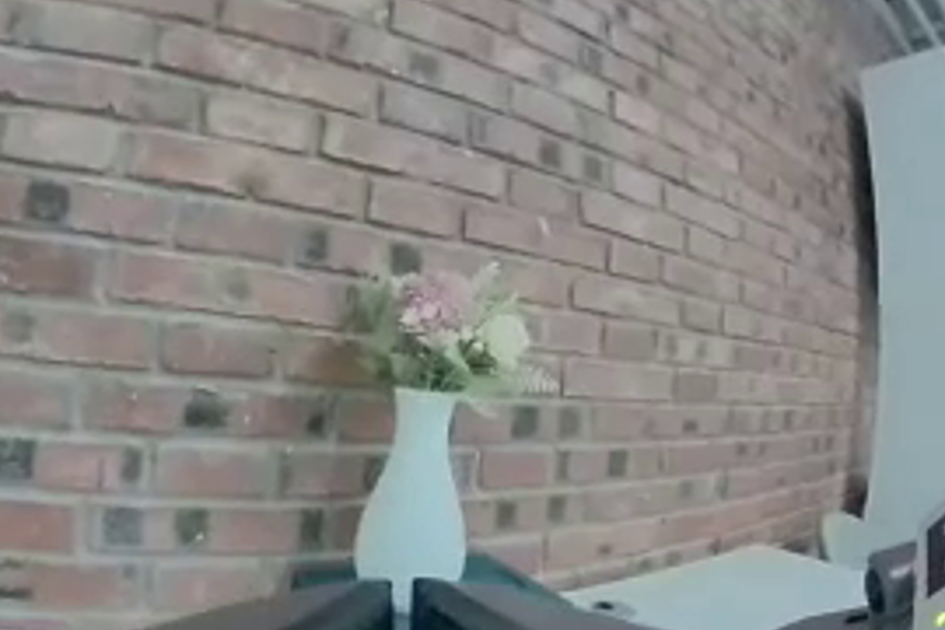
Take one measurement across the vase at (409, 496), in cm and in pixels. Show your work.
Actual size ≈ 18.0 cm
Edges: (409, 390), (409, 586)
Size in the image = 586 - 390 = 196 px
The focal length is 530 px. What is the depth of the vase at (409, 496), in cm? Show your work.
Depth = focal length · actual size / size in the image = 530 · 18.0 / 196 = 48.7 cm
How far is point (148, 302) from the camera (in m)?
0.479
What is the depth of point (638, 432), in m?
0.770
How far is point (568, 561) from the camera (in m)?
0.703
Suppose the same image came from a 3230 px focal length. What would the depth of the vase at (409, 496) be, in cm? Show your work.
Depth = focal length · actual size / size in the image = 3230 · 18.0 / 196 = 296.6 cm
